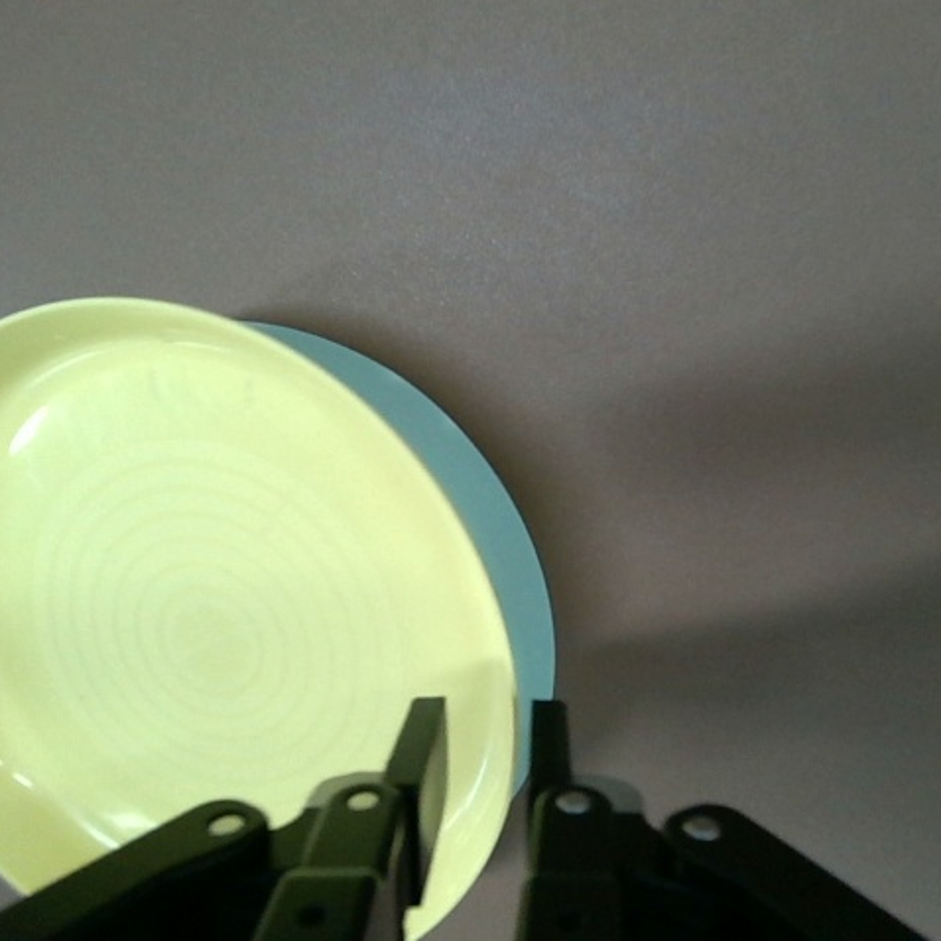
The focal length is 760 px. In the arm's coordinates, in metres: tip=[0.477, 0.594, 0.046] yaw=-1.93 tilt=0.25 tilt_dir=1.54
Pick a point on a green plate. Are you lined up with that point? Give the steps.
Green plate: pixel (499, 567)
Going straight down, the gripper lands at: (537, 664)
Error right in the image: about -0.009 m
Error up in the image: about 0.028 m
Image right, in the arm's axes = (cos(yaw), sin(yaw)) = (cos(-1.93), sin(-1.93)) = (-0.352, -0.936)
Image up, in the arm's axes = (-sin(yaw), cos(yaw)) = (0.936, -0.352)
Move = error right * image right + error up * image up = -0.009 * (-0.352, -0.936) + 0.028 * (0.936, -0.352) = (0.029, -0.001) m
Target = tip + move = (0.477, 0.594) + (0.029, -0.001) = (0.506, 0.593) m
Length of the move = sqrt(0.029^2 + (-0.001)^2) = 0.029 m
Lined up (within 0.02 m)? 0.029 >= 0.02, so no
